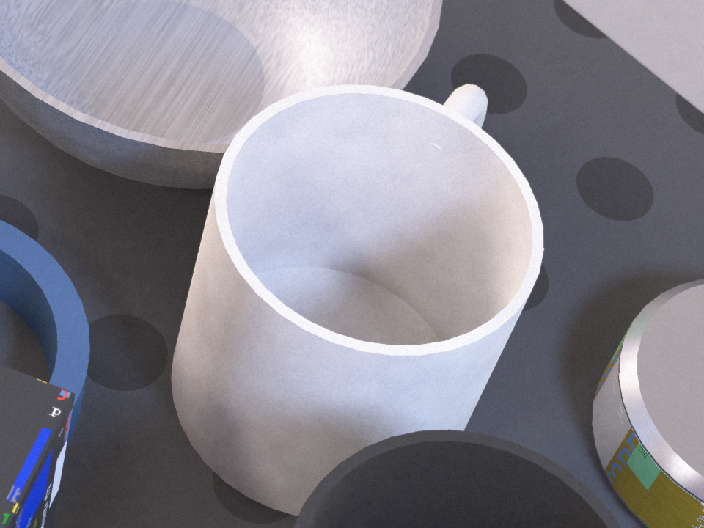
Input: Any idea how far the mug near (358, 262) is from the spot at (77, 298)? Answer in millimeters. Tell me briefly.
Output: Somewhere around 91 millimetres.
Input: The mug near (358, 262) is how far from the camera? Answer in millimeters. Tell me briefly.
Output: It's 600 millimetres away.
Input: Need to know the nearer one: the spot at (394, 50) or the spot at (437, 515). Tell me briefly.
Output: Pretty sure it's the spot at (437, 515).
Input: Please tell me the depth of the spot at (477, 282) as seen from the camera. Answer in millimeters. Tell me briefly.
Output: Depth: 566 millimetres.
